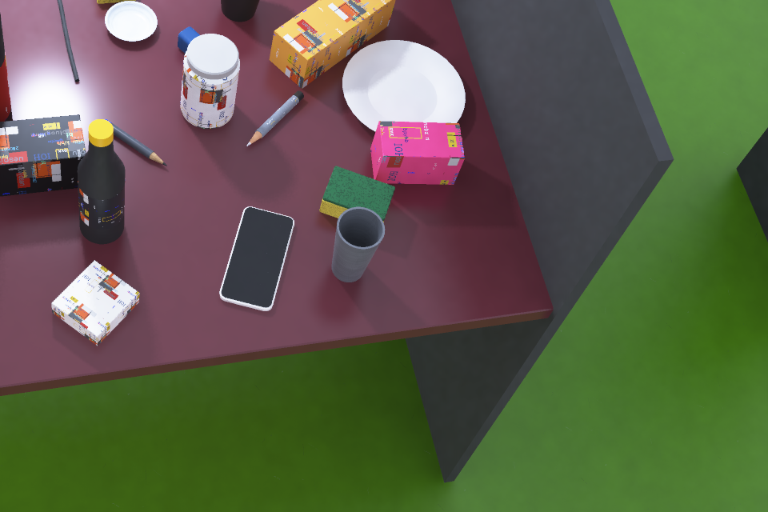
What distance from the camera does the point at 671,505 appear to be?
247.7cm

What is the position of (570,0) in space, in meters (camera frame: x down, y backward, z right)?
(-0.331, -1.639, 0.242)

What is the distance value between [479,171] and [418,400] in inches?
28.18

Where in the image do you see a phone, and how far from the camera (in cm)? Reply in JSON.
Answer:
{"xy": [257, 259], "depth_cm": 175.2}

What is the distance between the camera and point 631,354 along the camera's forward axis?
263.0cm

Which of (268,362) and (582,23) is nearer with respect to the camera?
(582,23)

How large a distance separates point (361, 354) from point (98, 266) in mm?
917

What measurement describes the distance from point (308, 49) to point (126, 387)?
2.777 feet

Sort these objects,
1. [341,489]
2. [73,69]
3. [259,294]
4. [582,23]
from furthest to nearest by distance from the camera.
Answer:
1. [341,489]
2. [73,69]
3. [259,294]
4. [582,23]

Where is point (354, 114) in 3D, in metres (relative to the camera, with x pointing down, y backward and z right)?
(-0.211, -1.894, -0.044)

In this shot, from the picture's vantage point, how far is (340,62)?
6.431 ft

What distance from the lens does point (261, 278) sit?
1739mm

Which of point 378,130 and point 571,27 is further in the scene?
point 378,130

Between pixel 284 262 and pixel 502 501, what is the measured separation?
0.880 m

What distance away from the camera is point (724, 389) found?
2629mm

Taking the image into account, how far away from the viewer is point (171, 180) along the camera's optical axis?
5.902 feet

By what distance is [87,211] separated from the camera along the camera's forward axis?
1.662 metres

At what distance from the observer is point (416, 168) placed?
1835 mm
